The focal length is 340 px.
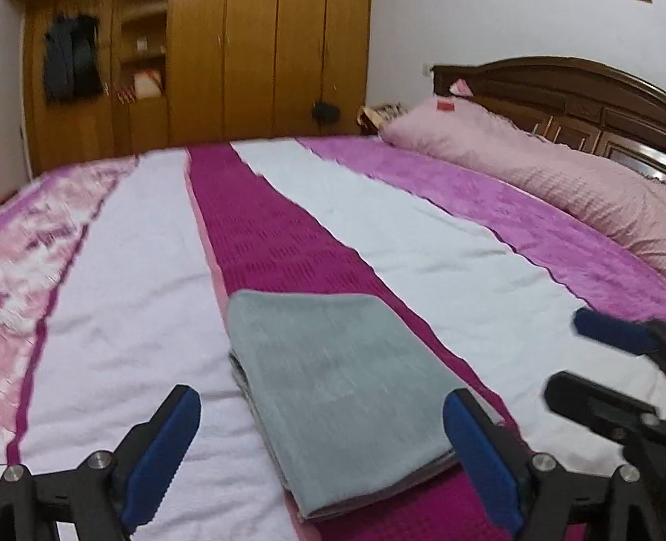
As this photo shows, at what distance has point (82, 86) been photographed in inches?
82.23

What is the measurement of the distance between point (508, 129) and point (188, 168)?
130.8cm

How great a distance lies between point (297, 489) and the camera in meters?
0.159

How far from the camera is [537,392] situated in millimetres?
262

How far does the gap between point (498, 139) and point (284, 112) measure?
2.017 meters

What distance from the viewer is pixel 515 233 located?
23.98 inches

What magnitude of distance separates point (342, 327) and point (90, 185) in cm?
89.4

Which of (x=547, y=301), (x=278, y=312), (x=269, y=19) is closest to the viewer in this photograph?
(x=278, y=312)

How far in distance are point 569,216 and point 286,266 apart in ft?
2.670

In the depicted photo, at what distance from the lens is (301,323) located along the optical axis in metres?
0.274

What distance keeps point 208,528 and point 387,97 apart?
118.78 inches

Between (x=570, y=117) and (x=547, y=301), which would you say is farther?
(x=570, y=117)

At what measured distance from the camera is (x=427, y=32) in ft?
6.508

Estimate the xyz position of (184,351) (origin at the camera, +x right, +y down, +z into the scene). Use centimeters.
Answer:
(-13.3, 7.1, 27.8)

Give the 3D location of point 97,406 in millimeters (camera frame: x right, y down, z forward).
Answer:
(-188, 105, 207)

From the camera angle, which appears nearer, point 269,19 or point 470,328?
point 470,328

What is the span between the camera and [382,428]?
0.662 feet

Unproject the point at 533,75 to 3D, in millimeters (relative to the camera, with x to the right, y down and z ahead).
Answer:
(1030, -1024, 1308)

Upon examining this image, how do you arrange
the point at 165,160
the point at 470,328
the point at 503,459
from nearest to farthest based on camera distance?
the point at 503,459, the point at 470,328, the point at 165,160

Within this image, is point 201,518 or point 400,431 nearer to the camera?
point 201,518

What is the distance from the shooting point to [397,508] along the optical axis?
0.173m

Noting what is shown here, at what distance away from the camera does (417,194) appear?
767mm

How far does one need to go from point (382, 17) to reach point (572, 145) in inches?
84.87
